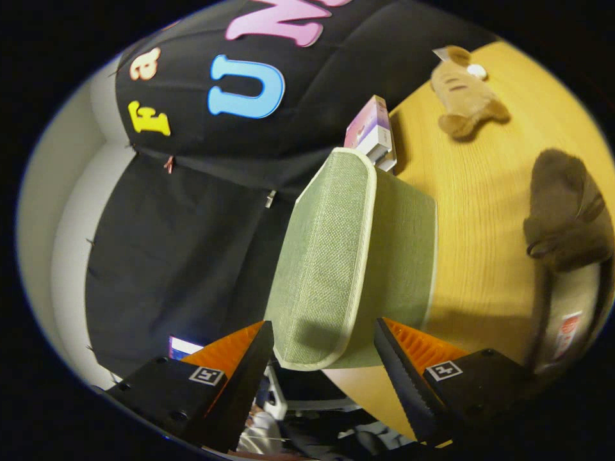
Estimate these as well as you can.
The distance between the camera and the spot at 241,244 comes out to 106 cm.
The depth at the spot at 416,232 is 24 cm.
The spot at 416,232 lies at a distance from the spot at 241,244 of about 95 cm.
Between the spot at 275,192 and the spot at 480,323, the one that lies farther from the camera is the spot at 275,192.
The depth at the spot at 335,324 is 16 cm.
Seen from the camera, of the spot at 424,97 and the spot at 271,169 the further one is the spot at 271,169.
